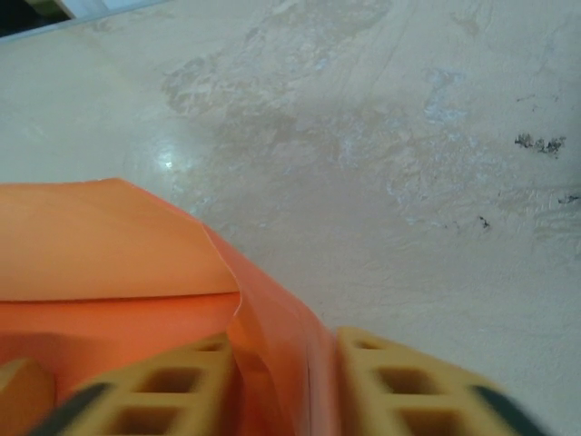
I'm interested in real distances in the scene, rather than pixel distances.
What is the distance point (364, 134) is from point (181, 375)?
262 millimetres

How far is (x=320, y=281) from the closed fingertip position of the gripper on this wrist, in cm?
17.0

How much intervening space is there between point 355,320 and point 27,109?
475 millimetres

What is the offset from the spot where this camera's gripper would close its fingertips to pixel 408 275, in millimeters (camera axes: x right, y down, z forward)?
(83, 7, 152)

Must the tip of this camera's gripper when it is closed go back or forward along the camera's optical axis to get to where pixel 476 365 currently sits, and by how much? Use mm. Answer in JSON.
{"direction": "forward", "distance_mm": 121}

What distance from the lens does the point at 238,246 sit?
0.29 m

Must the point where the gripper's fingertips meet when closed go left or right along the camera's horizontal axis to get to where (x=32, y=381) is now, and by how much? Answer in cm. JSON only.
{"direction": "left", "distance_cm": 7.9}

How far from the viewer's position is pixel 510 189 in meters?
0.25

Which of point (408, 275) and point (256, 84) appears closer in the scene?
point (408, 275)

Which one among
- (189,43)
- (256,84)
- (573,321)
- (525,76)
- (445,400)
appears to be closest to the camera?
(445,400)

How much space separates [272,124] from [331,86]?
0.07 meters

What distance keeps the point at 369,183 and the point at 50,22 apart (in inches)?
24.36

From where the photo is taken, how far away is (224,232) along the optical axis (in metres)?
0.30

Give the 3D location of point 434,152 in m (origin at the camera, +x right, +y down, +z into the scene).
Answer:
(0.113, -0.049, 0.276)

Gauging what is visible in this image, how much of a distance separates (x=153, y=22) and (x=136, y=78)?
92mm

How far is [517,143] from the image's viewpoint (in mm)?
261

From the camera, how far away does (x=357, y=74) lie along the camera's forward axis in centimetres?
32.7

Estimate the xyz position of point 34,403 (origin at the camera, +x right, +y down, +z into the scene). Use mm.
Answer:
(-76, 56, 106)

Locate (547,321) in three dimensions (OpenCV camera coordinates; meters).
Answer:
(0.157, 0.064, 0.214)

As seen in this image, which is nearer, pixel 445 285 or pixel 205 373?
pixel 205 373

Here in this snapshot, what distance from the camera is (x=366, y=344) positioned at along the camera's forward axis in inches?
3.28

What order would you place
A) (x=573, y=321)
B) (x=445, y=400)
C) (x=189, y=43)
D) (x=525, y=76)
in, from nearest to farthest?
(x=445, y=400), (x=573, y=321), (x=525, y=76), (x=189, y=43)

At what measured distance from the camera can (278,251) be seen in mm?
280

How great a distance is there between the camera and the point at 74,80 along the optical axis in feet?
1.46

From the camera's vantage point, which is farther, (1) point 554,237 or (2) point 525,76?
(2) point 525,76

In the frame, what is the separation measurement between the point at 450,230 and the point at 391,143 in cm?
8.5

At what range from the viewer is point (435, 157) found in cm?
27.5
